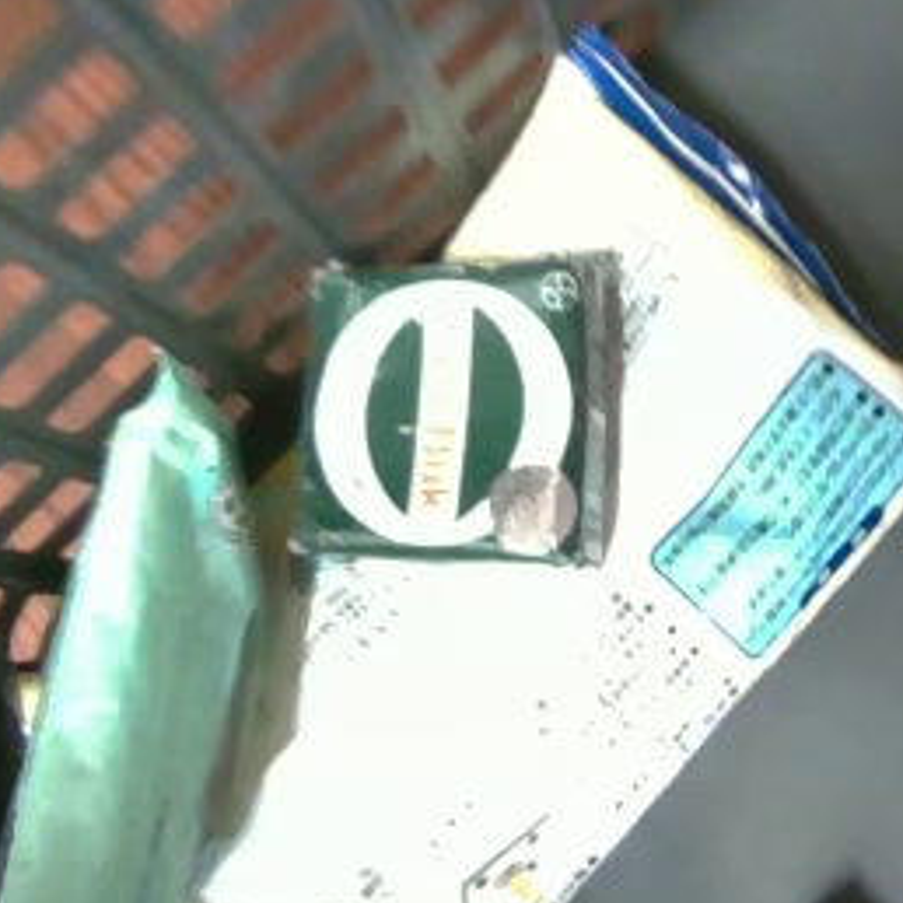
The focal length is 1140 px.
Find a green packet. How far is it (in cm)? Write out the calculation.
Position in the image: (467, 372)
Endpoints: (309, 400), (614, 408)
Apparent size = √((614 − 309)² + (408 − 400)²) = 305 px
Actual size ≈ 6.6 cm
Distance from the camera = focal length × actual size / apparent size = 1140 × 6.6 / 305 = 24.7 cm
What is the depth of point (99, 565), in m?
0.210
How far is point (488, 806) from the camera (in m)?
0.230
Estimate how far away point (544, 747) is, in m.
0.231
